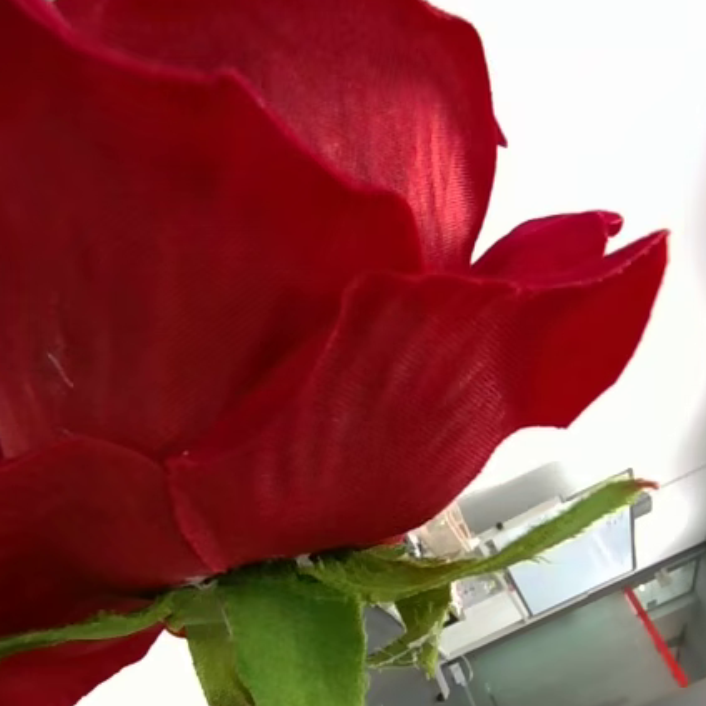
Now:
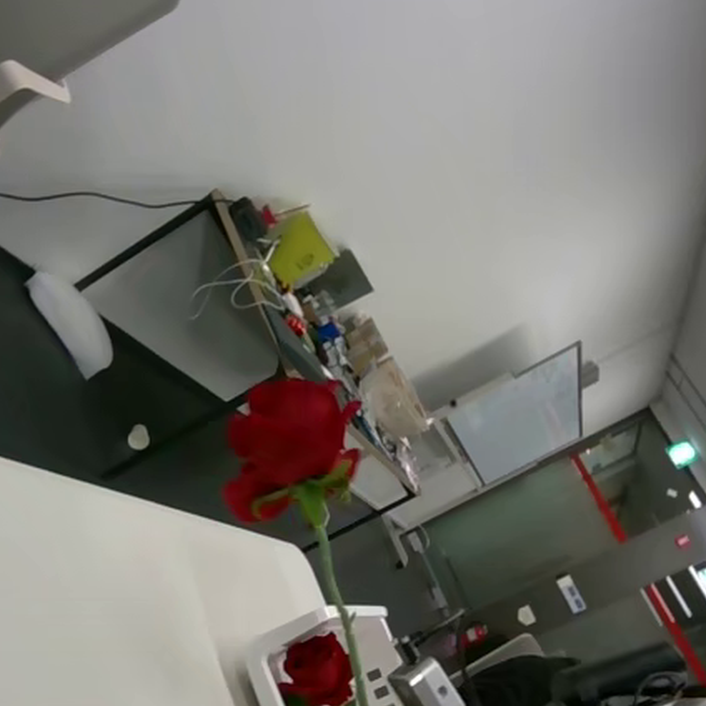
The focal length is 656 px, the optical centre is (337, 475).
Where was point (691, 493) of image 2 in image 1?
out of view
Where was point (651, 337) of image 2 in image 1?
out of view
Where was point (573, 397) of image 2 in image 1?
[625, 527]
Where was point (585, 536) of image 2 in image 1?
[642, 678]
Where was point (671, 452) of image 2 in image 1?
out of view
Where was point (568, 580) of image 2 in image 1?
out of view
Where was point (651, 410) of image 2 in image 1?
out of view
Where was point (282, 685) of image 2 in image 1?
out of view
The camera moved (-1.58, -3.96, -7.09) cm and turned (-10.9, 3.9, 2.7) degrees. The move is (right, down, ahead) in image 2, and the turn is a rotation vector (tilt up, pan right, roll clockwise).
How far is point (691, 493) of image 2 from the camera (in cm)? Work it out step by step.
Same point in image 1: out of view, so can't triangulate
Estimated depth ≈ 543.0 cm
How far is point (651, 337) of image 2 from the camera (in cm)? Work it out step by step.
Same point in image 1: out of view, so can't triangulate
Estimated depth ≈ 447.5 cm
